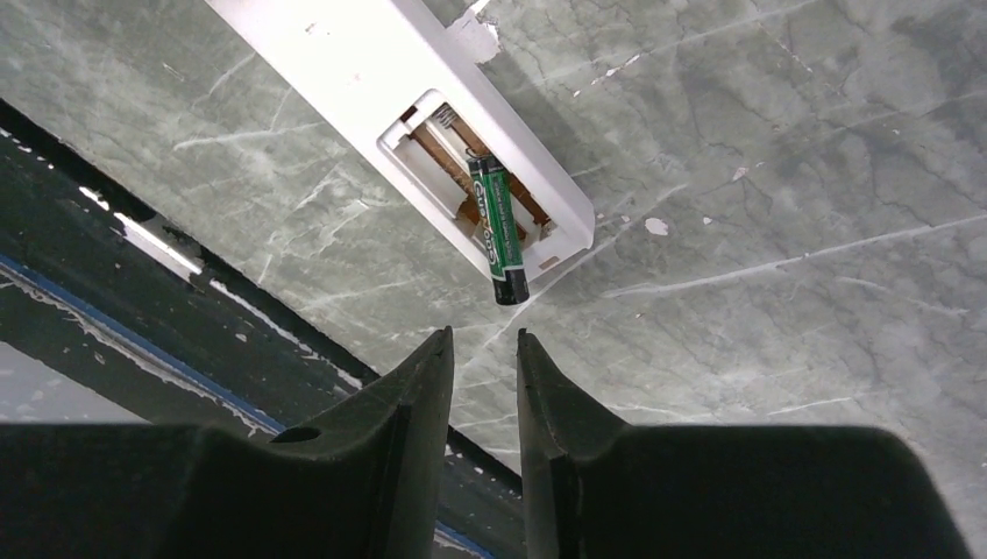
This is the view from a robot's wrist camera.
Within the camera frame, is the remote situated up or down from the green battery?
Up.
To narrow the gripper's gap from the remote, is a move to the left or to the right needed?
Left.
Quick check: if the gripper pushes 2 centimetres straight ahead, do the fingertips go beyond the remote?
No.
